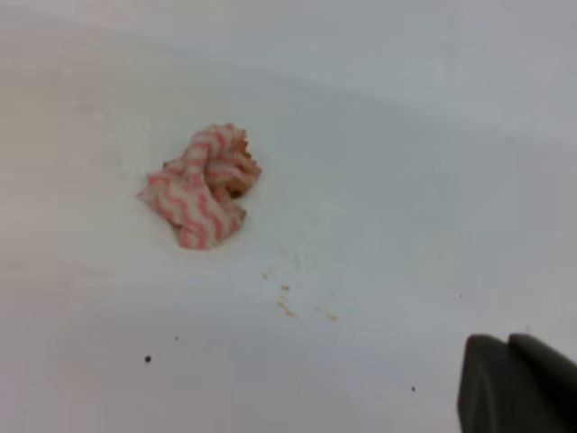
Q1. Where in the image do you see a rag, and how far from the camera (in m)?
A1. column 200, row 186, 0.384 m

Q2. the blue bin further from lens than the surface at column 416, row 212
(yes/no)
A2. This image doesn't seem to have a blue bin in it.

